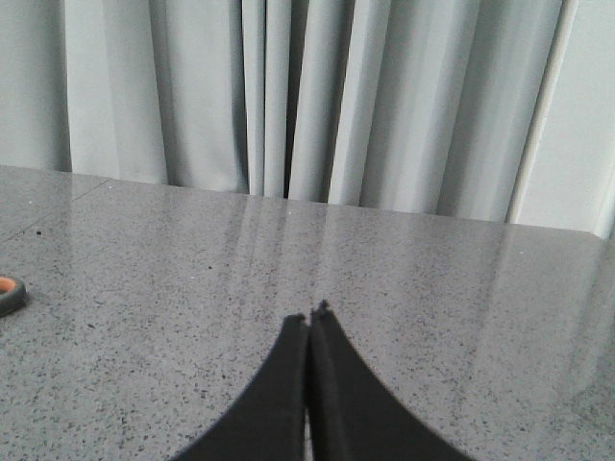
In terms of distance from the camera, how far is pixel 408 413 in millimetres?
72

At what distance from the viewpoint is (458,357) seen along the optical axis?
0.332m

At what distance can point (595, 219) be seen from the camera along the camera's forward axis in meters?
0.684

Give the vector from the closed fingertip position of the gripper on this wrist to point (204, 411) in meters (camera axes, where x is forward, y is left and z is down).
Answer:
(0.133, 0.057, 0.069)

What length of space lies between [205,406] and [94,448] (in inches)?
2.18

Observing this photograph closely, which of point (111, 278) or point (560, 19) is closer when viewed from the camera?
point (111, 278)

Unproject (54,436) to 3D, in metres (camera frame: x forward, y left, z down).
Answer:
(0.223, 0.121, 0.102)

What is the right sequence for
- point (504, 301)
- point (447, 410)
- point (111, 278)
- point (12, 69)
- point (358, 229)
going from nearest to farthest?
point (447, 410), point (111, 278), point (504, 301), point (358, 229), point (12, 69)

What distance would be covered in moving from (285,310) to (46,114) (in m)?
0.496

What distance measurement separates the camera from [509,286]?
465mm

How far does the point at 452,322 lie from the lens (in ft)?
1.245

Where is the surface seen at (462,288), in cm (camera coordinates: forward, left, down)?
(44.7, -14.3, 6.4)

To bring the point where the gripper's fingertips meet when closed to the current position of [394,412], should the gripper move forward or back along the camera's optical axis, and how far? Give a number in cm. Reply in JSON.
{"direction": "back", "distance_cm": 4.5}

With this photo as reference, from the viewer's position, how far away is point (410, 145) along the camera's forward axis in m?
0.666

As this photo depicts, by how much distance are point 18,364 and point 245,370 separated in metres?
0.127

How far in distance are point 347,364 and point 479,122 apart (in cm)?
64.0

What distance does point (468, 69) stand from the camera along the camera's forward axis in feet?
2.113

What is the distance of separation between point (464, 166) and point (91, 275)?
520mm

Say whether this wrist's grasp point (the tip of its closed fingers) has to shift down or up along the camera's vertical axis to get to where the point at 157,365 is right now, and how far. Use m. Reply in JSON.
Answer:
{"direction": "down", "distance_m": 0.055}

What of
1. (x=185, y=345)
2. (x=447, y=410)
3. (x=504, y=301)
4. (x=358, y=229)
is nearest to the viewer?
(x=447, y=410)

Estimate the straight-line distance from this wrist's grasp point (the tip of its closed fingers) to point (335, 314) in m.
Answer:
0.254

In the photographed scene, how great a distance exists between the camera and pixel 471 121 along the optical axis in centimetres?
66.6

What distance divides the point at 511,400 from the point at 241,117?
1.689 feet

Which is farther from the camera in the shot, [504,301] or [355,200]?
[355,200]

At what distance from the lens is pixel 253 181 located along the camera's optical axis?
679mm

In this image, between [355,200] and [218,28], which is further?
[355,200]

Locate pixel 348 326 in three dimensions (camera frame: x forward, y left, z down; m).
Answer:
(0.354, -0.028, 0.079)
